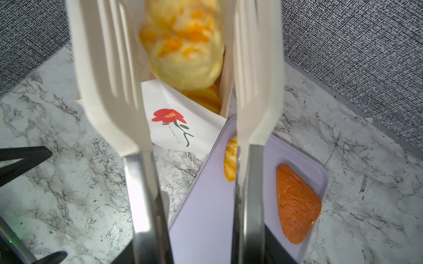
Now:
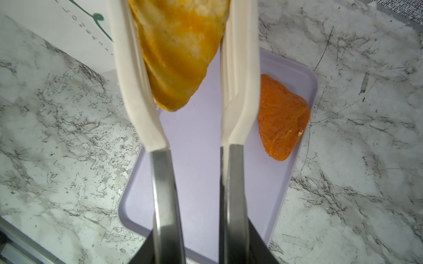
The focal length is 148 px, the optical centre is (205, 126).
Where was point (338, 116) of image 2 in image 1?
[342, 209]
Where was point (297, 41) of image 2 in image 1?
[312, 139]
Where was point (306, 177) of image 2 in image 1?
[314, 261]
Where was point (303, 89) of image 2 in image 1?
[316, 181]
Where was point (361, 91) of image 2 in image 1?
[361, 190]
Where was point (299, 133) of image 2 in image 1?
[312, 222]
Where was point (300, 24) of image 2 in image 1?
[315, 125]
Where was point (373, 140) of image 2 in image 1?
[370, 236]
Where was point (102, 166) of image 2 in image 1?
hidden
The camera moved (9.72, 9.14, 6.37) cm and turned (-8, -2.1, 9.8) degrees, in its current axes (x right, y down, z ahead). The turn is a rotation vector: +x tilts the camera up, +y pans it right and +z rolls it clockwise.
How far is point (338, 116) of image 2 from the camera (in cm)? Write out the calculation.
In image 1: (342, 209)
Lens distortion: small, but non-square pixels can throw off triangulation
Depth by eye: about 28.3 cm
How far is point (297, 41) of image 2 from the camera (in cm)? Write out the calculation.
In image 1: (312, 139)
Lens distortion: small, but non-square pixels can throw off triangulation
Depth by eye: about 30.0 cm
